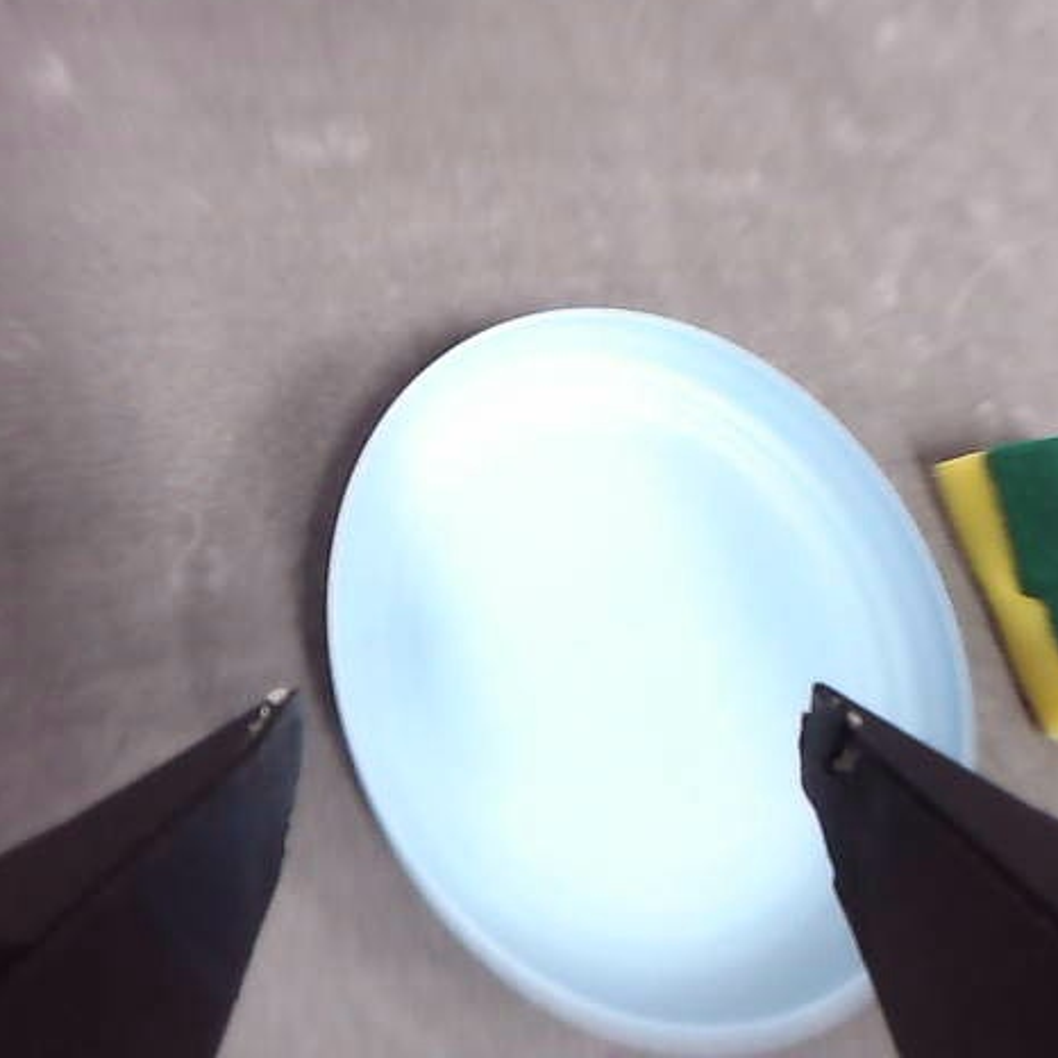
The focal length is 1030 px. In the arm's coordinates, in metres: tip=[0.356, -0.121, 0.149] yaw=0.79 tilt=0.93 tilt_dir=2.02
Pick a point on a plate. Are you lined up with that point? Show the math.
Plate: at (614, 541)
Where the gripper would land, going straight down: (315, 886)
Error right in the image: about 0.078 m
Error up in the image: about 0.103 m
Image right, in the arm's axes = (cos(yaw), sin(yaw)) = (cos(0.79), sin(0.79)) = (0.704, 0.710)
Image up, in the arm's axes = (-sin(yaw), cos(yaw)) = (-0.710, 0.704)
Move = error right * image right + error up * image up = 0.078 * (0.704, 0.710) + 0.103 * (-0.710, 0.704) = (-0.018, 0.128) m
Goal = tip + move = (0.356, -0.121) + (-0.018, 0.128) = (0.338, 0.007) m
Distance to move = sqrt((-0.018)^2 + 0.128^2) = 0.129 m
Lined up (within 0.02 m)? 0.129 >= 0.02, so no
